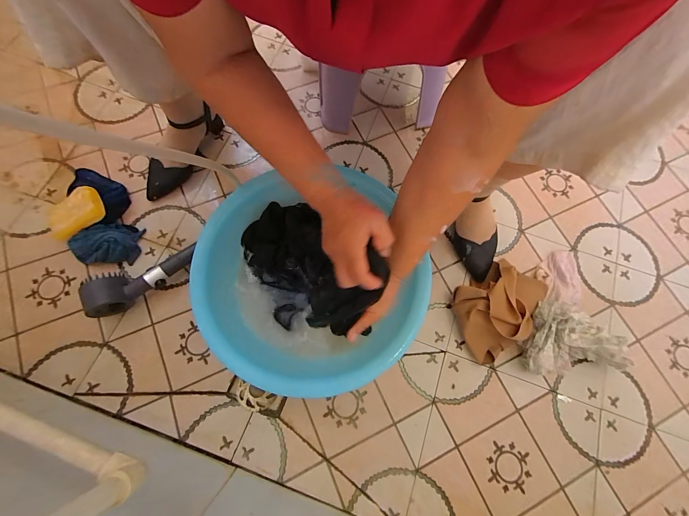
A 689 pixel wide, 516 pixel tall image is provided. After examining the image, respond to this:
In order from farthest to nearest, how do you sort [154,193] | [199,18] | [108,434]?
1. [154,193]
2. [108,434]
3. [199,18]

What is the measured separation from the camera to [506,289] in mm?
525

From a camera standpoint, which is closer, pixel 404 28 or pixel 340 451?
pixel 404 28

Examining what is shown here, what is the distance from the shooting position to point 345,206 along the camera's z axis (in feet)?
1.149

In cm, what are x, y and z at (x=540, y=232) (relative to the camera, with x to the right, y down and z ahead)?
(42.4, -5.6, 63.2)

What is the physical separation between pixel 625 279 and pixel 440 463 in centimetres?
52.8

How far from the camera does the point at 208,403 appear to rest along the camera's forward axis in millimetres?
517

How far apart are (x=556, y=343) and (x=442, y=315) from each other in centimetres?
19.2

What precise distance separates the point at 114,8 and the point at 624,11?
46.4cm

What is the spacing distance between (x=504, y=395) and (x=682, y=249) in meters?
0.520

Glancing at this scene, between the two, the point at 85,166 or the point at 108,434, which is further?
the point at 85,166

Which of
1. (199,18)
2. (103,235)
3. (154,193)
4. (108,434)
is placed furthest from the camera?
(154,193)

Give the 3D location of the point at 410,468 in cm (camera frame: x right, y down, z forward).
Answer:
(11.1, 35.6, 49.3)

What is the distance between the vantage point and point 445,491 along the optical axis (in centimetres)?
48.4

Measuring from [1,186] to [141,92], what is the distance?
1.501ft

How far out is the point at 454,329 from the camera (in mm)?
567

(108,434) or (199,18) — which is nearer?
(199,18)

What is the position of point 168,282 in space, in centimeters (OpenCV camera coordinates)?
(-33.6, 4.7, 55.7)

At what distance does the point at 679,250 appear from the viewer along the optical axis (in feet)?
2.053

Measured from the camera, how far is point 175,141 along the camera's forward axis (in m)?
0.564

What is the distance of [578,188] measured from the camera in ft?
2.167

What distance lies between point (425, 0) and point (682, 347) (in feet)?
2.585

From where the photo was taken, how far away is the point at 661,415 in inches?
20.92
